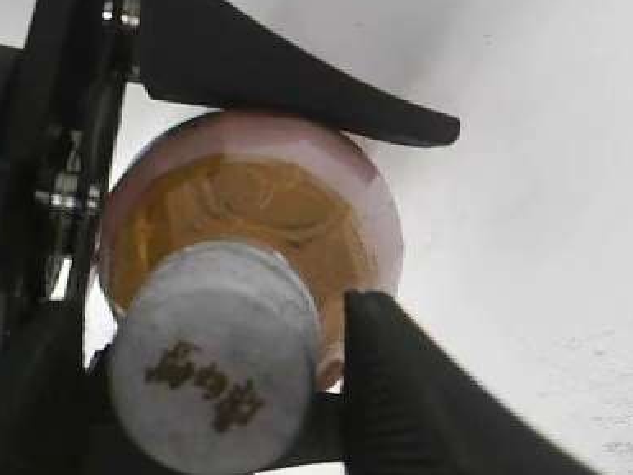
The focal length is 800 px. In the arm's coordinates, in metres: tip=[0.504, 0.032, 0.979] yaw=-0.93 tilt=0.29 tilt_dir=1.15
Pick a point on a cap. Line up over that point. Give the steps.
Cap: pixel (212, 385)
Going straight down, the gripper lands at: (216, 357)
Gap right in the image: about 0.001 m
Gap up in the image: about 0.003 m
Image right, in the arm's axes = (cos(yaw), sin(yaw)) = (cos(-0.93), sin(-0.93)) = (0.598, -0.802)
Image up, in the arm's axes = (-sin(yaw), cos(yaw)) = (0.802, 0.598)
Move = gap right * image right + gap up * image up = 0.001 * (0.598, -0.802) + 0.003 * (0.802, 0.598) = (0.003, 0.001) m
Target = tip + move = (0.504, 0.032) + (0.003, 0.001) = (0.507, 0.033) m
Distance to move = sqrt(0.003^2 + 0.001^2) = 0.003 m
Lined up to begin with (within 0.02 m)? 0.003 < 0.02, so yes
